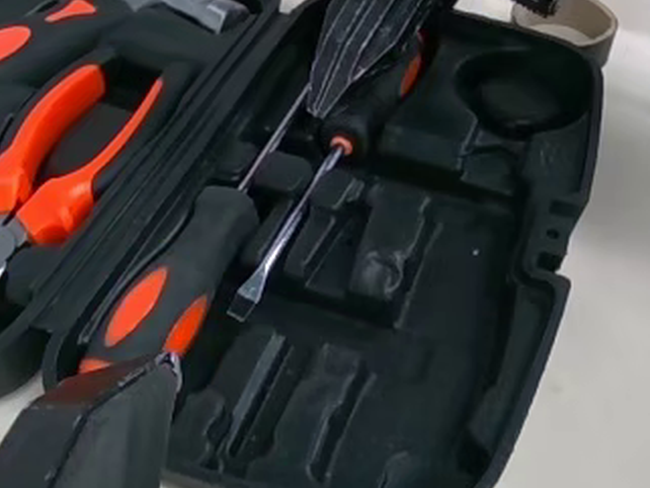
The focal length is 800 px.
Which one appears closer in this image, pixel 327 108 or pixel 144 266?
pixel 144 266

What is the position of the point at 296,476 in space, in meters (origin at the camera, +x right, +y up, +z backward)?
(-0.008, -0.064, -0.215)

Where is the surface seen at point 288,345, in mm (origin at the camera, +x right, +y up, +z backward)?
(-11, -32, -253)

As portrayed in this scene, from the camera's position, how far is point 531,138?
315mm

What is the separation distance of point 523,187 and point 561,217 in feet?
0.09

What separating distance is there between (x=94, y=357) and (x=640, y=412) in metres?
0.17

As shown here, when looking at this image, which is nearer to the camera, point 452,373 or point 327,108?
point 452,373

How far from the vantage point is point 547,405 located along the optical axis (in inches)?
9.89

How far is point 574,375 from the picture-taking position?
25.9 cm

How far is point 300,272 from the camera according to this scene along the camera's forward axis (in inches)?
10.55

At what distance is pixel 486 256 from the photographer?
0.29 metres

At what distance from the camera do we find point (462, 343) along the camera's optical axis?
25.8 centimetres

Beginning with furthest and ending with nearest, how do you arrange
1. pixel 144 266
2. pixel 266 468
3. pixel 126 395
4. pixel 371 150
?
pixel 371 150 → pixel 144 266 → pixel 266 468 → pixel 126 395

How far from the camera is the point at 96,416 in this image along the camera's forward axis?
7.7 cm

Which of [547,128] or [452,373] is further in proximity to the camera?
[547,128]

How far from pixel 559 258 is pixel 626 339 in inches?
1.53

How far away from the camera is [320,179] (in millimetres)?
296

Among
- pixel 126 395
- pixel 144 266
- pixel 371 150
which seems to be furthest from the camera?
pixel 371 150

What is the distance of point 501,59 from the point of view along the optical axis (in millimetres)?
353

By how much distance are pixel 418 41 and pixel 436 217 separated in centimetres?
8.9

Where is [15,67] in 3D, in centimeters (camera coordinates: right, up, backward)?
(-11.9, 6.7, -32.8)

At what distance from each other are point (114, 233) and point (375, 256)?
0.280ft
